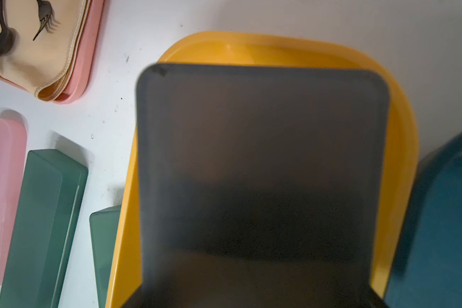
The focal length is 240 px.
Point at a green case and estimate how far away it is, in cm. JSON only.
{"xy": [55, 177], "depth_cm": 25.5}
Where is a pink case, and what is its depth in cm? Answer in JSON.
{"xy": [0, 158], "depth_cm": 30.5}
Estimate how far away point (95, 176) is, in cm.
26.8
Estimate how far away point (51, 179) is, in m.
0.26
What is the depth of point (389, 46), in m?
0.17
